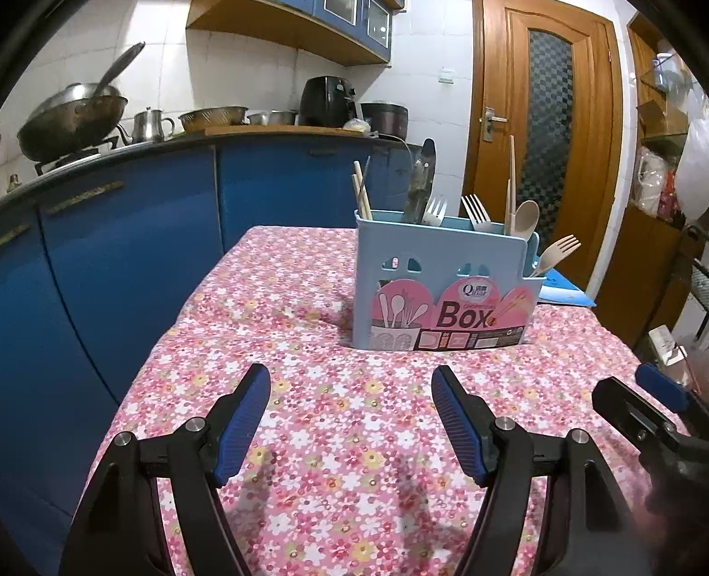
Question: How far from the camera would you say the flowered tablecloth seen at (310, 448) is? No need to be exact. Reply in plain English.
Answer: The camera is separated from the flowered tablecloth seen at (310, 448) by 6 inches.

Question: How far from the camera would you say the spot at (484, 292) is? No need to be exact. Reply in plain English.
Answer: The camera is separated from the spot at (484, 292) by 9 inches.

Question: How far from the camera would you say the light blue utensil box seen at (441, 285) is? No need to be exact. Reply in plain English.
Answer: The camera is separated from the light blue utensil box seen at (441, 285) by 9 inches.

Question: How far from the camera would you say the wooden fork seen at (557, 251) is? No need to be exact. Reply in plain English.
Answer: The camera is separated from the wooden fork seen at (557, 251) by 9 inches.

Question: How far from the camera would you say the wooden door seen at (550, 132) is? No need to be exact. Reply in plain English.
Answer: The camera is separated from the wooden door seen at (550, 132) by 38 inches.

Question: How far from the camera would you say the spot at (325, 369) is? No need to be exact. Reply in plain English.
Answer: The camera is separated from the spot at (325, 369) by 8 inches.

